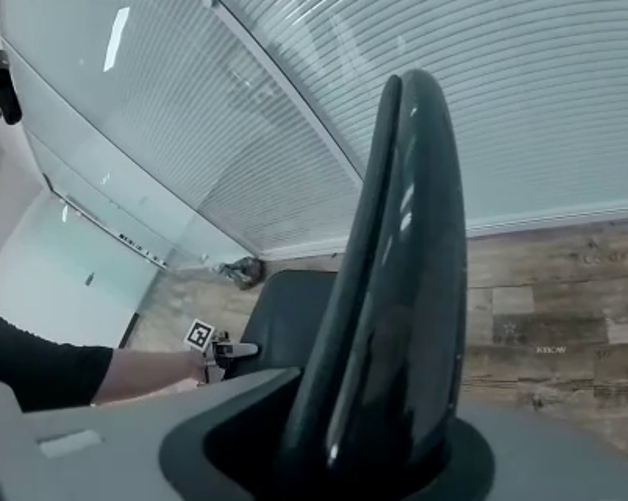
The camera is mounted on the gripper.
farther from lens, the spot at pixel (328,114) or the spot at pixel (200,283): the spot at pixel (200,283)
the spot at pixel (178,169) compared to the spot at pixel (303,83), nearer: the spot at pixel (303,83)
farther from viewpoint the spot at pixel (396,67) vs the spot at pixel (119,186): the spot at pixel (119,186)
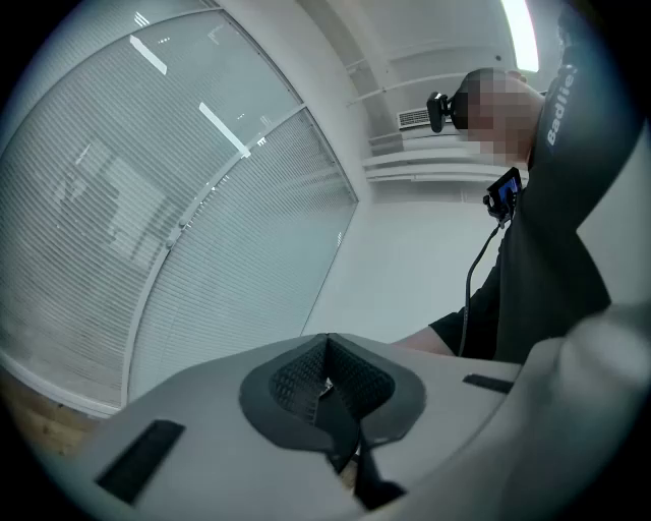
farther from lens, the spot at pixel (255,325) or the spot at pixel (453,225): the spot at pixel (453,225)
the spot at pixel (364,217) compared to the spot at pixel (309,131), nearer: the spot at pixel (309,131)
